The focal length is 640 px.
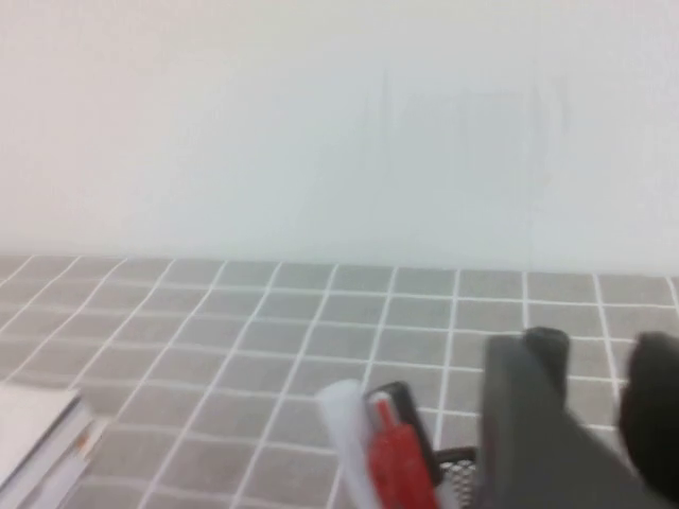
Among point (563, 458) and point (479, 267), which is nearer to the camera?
point (563, 458)

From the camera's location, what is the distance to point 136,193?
570 millimetres

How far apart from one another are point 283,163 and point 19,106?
0.774 ft

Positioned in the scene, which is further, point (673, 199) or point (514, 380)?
point (673, 199)

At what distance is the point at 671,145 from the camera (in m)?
0.439

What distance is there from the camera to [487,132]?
0.466 m

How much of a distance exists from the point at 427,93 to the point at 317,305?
0.179 metres

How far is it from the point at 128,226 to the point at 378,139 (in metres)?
0.252

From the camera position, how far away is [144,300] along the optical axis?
0.541m

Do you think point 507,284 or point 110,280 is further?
point 110,280

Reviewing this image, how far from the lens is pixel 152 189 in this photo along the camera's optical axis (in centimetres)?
56.4

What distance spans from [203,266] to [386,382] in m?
0.238

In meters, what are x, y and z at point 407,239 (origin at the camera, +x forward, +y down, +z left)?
(0.527, -0.019, -0.063)

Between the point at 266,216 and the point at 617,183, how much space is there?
275 mm

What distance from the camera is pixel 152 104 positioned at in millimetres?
520

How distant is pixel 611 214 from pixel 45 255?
517mm

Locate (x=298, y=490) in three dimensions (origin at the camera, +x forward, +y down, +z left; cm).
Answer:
(34.6, 12.3, 1.7)

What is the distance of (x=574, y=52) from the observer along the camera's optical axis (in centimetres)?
42.4

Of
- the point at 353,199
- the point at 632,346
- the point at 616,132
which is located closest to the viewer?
the point at 632,346

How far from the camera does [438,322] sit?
464mm

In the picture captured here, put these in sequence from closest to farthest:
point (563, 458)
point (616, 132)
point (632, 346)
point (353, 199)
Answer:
point (563, 458) < point (632, 346) < point (616, 132) < point (353, 199)

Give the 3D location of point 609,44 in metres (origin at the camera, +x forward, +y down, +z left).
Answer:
(0.416, -0.140, -0.179)

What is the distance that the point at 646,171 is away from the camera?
1.481 ft
